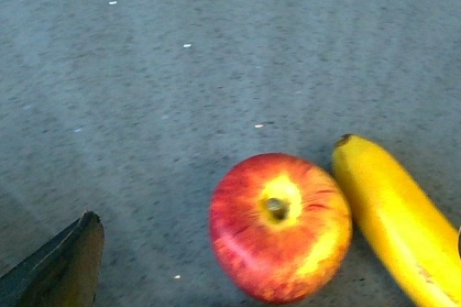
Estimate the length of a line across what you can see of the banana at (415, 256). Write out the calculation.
Real size ≈ 3.9 cm
Edge pixels: (391, 275), (453, 229)
Apparent size = sqrt((453 - 391)^2 + (275 - 229)^2) = 77 px
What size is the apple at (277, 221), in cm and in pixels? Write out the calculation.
Real size ≈ 7.0 cm
Edge pixels: (246, 159), (313, 293)
Apparent size = sqrt((313 - 246)^2 + (293 - 159)^2) = 150 px
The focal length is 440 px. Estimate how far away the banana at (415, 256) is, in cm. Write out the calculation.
Depth = focal length * real size / apparent size = 440 * 3.9 / 77 = 22.3 cm
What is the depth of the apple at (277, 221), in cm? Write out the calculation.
Depth = focal length * real size / apparent size = 440 * 7.0 / 150 = 20.5 cm
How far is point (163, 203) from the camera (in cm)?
26.5
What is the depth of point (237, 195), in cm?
20.7
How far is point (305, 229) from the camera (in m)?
0.20
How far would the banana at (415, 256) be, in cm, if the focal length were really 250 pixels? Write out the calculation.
Depth = focal length * real size / apparent size = 250 * 3.9 / 77 = 12.7 cm
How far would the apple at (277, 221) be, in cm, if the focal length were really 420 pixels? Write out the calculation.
Depth = focal length * real size / apparent size = 420 * 7.0 / 150 = 19.6 cm
